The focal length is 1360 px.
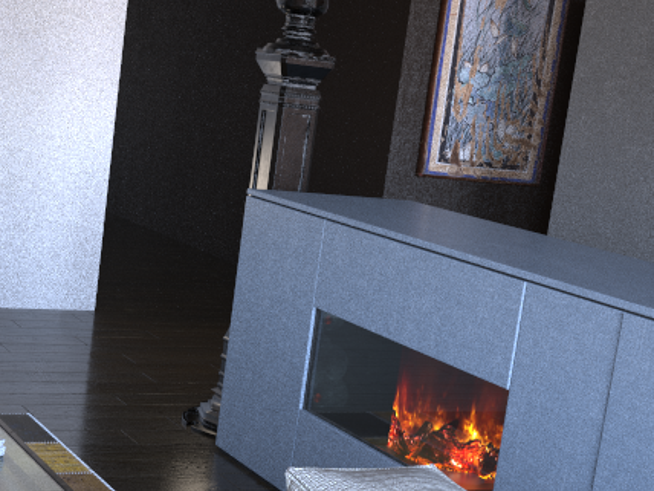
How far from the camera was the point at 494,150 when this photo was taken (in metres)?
7.23

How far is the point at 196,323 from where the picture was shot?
6323mm

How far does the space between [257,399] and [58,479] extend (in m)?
1.60

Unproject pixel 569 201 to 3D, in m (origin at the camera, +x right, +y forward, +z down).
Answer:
(1.11, 6.41, -0.20)

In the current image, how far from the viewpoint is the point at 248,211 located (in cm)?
418

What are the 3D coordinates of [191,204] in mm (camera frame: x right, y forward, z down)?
(-897, 8951, -273)

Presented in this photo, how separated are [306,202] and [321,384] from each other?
21.5 inches

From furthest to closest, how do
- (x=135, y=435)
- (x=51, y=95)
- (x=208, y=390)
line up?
(x=51, y=95) → (x=208, y=390) → (x=135, y=435)

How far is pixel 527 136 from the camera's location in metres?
7.32

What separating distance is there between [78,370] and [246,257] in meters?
1.22

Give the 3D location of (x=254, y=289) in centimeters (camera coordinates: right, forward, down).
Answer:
(-22, 412, 14)

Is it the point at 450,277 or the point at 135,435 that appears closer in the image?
the point at 450,277

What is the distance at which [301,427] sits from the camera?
3.83 m

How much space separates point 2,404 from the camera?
4455 millimetres

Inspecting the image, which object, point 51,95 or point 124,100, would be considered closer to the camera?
point 51,95

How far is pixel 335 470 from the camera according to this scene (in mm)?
1987

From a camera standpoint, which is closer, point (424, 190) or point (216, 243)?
point (424, 190)

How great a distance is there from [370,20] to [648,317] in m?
4.67

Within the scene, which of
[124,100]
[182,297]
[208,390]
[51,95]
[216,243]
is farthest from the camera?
[124,100]

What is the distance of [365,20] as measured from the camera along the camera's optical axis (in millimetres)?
7226

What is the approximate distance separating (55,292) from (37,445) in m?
2.23

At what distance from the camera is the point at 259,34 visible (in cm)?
825

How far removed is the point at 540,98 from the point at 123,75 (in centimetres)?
386
